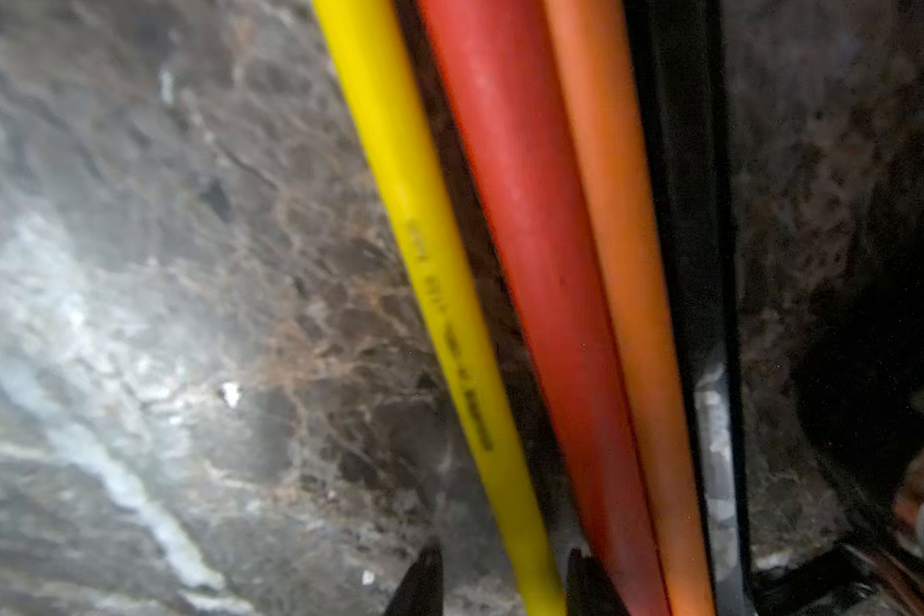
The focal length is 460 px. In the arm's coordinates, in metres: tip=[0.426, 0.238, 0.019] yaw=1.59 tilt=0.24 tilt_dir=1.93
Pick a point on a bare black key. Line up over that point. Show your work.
Bare black key: at (673, 140)
Where the gripper would land: (497, 555)
Error right in the picture ≈ 0.023 m
Error up in the picture ≈ 0.080 m
Picture right, in the arm's axes = (cos(yaw), sin(yaw)) = (cos(1.59), sin(1.59)) = (-0.019, 1.000)
Picture up, in the arm's axes = (-sin(yaw), cos(yaw)) = (-1.000, -0.019)
Move = error right × picture right + error up × picture up = 0.023 × (-0.019, 1.000) + 0.080 × (-1.000, -0.019) = (-0.080, 0.021) m
New position = tip + move = (0.426, 0.238) + (-0.080, 0.021) = (0.346, 0.259) m
Length of the move = √((-0.080)² + 0.021²) = 0.083 m
Lined up to begin with (within 0.02 m)? 0.083 ≥ 0.02, so no
